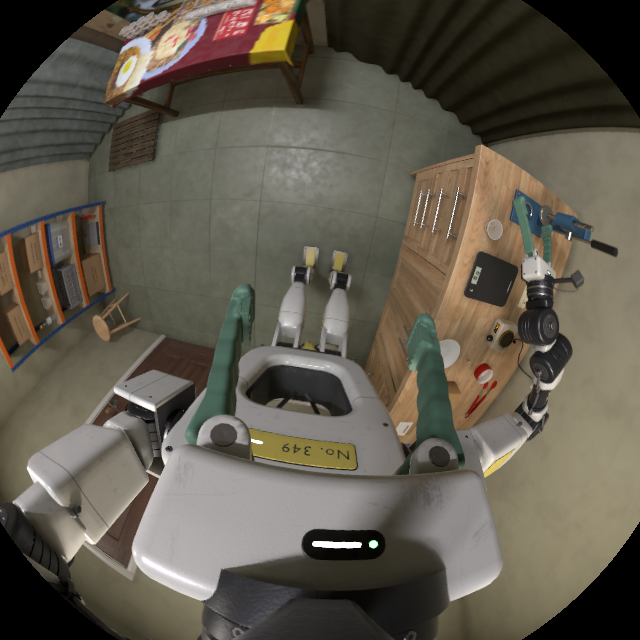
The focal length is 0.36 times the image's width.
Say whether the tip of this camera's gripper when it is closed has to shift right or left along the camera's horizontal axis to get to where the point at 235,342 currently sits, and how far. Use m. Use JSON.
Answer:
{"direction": "left", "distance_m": 0.056}

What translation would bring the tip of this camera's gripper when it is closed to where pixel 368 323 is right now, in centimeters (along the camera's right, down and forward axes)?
(37.8, 3.1, 162.8)

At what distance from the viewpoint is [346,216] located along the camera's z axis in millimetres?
1416

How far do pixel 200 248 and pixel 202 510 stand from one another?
1.891 m

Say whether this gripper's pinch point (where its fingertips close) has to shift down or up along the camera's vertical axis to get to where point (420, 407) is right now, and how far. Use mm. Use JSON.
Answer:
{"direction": "down", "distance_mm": 51}

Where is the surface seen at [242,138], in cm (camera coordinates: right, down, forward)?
(-53.4, -125.1, 115.8)

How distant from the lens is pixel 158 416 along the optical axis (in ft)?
0.957

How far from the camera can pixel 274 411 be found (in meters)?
0.394

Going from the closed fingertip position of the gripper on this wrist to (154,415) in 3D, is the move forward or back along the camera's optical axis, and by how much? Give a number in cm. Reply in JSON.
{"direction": "forward", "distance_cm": 13.9}

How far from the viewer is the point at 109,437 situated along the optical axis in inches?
7.75

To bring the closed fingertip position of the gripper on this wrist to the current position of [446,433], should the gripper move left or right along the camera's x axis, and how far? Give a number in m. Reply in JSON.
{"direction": "right", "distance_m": 0.041}

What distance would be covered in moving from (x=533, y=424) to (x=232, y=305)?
73.0 cm

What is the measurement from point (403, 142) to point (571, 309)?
137.0 cm

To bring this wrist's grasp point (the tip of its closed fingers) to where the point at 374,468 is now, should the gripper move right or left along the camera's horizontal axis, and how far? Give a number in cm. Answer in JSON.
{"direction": "right", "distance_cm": 7.1}

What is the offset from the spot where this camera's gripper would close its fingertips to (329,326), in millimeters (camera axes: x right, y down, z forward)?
(25, 28, 703)

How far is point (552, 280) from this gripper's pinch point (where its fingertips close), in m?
0.456

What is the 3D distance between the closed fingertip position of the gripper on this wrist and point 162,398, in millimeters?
344

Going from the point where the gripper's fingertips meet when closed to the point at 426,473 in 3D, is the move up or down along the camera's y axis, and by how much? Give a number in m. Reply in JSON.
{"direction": "down", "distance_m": 0.051}

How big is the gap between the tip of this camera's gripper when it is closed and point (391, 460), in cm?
28.4

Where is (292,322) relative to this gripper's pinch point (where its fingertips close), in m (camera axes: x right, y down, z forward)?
(-0.118, 0.013, 0.699)
